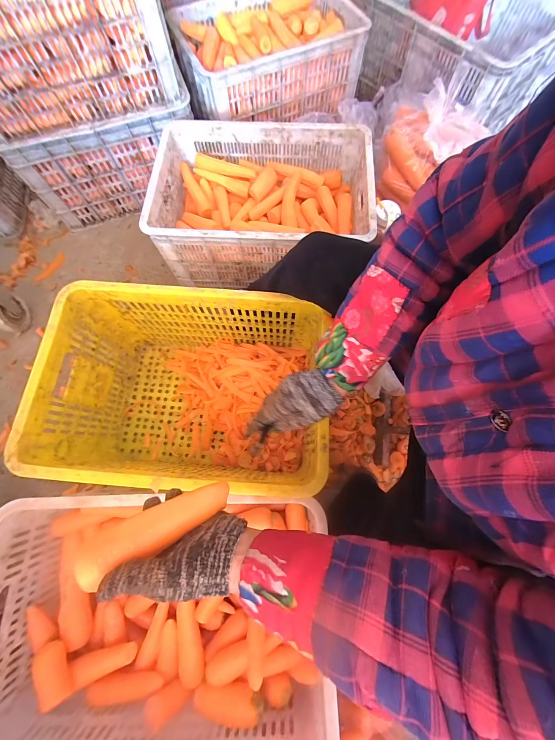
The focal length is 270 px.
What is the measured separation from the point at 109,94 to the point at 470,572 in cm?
109.4

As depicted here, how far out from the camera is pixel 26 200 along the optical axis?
964 millimetres

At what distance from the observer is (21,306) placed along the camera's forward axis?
2.637 feet

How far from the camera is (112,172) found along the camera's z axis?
0.81 meters

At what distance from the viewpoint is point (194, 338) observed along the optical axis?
0.74 metres

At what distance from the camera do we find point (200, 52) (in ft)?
2.84

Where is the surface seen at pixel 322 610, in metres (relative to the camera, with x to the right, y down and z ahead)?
(0.035, 0.186, 0.210)

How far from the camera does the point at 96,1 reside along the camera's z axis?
52.9cm

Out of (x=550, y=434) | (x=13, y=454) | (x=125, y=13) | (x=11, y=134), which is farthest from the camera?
(x=11, y=134)

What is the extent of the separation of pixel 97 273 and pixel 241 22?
905 millimetres

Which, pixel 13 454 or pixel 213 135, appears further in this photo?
pixel 213 135

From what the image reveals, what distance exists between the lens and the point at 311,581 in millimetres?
225

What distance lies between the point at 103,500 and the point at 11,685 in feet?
1.10

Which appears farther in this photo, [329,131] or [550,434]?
[329,131]

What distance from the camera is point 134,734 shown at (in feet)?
1.37

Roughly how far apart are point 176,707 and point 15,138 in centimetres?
123.3

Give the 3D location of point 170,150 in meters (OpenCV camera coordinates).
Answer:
(-0.276, -0.565, 0.700)

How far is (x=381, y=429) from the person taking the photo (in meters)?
0.72

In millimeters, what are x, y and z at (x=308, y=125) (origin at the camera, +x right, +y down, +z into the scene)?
(79, -616, 685)

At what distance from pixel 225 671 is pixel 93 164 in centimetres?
120.5

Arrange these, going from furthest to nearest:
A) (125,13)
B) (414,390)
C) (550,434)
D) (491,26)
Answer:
1. (491,26)
2. (125,13)
3. (414,390)
4. (550,434)

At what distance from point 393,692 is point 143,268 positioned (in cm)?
103.8

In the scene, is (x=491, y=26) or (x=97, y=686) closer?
(x=97, y=686)
